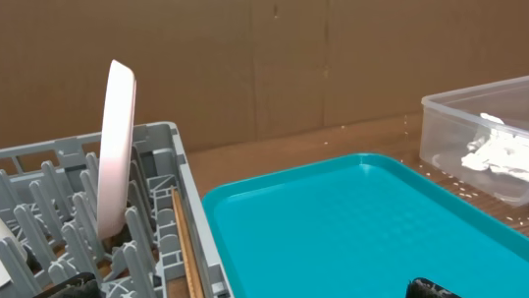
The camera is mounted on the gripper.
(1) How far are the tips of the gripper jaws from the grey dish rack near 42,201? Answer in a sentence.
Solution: The distance separating the grey dish rack near 42,201 from the fingertips is 352 mm.
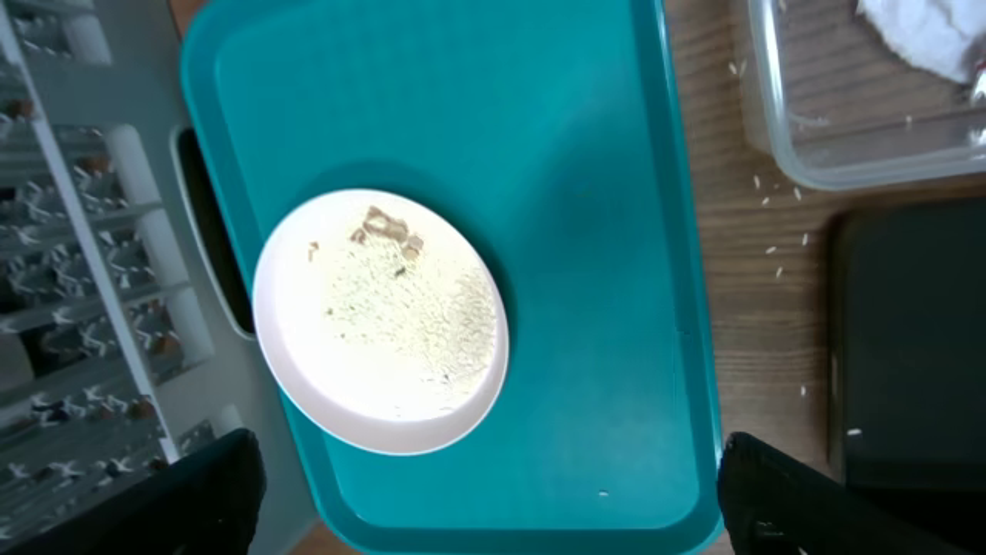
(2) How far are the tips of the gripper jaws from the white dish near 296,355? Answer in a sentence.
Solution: The distance separating the white dish near 296,355 from the fingertips is 311 mm.
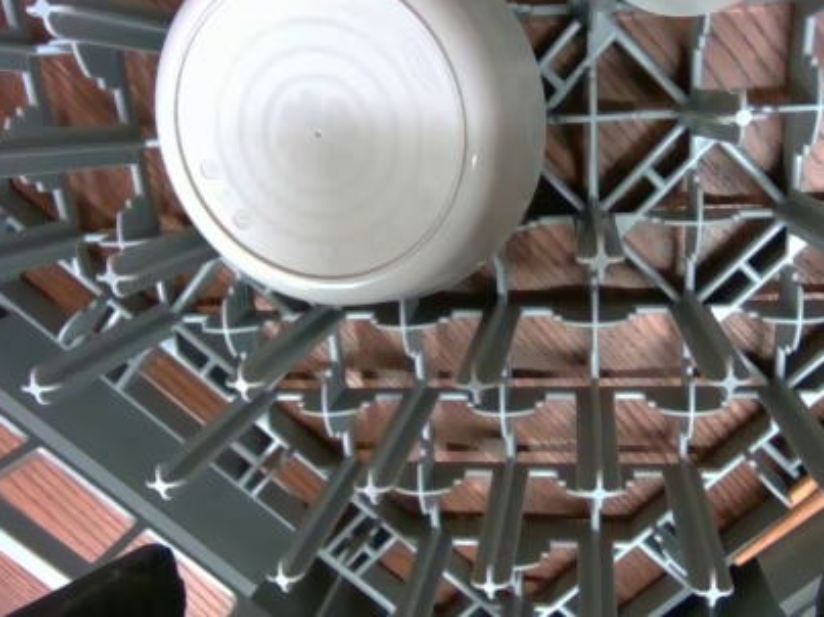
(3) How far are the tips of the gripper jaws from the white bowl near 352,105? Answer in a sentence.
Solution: The distance separating the white bowl near 352,105 from the fingertips is 131 mm.
